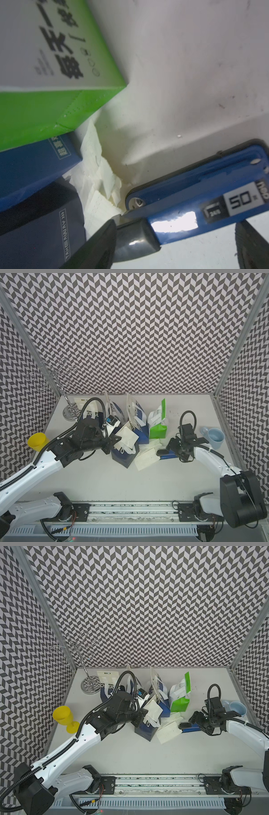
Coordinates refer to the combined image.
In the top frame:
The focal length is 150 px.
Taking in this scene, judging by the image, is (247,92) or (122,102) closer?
(247,92)

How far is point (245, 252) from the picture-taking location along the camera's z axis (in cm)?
6.9

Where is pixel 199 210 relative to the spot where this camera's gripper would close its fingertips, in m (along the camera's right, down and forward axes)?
(0.016, -0.010, -0.006)

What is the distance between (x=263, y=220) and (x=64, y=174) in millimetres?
233

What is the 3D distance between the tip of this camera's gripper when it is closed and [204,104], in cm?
8.2

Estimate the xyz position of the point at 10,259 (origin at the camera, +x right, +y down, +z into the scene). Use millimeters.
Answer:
(-113, 109, 164)

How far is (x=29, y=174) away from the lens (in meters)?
0.160

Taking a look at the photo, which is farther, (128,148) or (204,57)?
(128,148)

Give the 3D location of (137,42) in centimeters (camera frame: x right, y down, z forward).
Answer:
(0.4, -7.0, 12.7)

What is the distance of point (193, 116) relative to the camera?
114 millimetres

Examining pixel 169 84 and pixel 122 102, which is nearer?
pixel 169 84

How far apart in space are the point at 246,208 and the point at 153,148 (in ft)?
0.284

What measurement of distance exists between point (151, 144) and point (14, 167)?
0.398 ft

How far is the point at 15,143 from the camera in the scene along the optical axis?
14.3 centimetres

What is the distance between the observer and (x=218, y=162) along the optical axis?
0.103 m

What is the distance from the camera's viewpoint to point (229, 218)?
0.078 meters

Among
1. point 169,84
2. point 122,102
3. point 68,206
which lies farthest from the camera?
point 68,206

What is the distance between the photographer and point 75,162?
0.626 ft

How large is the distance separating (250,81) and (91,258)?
126 millimetres

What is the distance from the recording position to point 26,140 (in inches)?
5.87

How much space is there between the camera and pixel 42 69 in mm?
92

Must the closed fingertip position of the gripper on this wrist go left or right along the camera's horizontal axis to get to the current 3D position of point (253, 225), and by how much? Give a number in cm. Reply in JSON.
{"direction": "right", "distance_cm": 7.4}

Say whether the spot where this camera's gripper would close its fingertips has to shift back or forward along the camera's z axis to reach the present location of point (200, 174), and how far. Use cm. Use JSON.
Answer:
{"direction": "forward", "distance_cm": 2.1}

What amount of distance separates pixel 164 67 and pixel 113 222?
108 mm

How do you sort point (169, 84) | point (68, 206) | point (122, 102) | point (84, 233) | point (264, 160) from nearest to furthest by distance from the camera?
point (264, 160), point (169, 84), point (122, 102), point (68, 206), point (84, 233)

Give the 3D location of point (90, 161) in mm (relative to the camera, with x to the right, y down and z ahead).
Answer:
(-49, 30, 191)

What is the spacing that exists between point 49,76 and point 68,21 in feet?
0.161
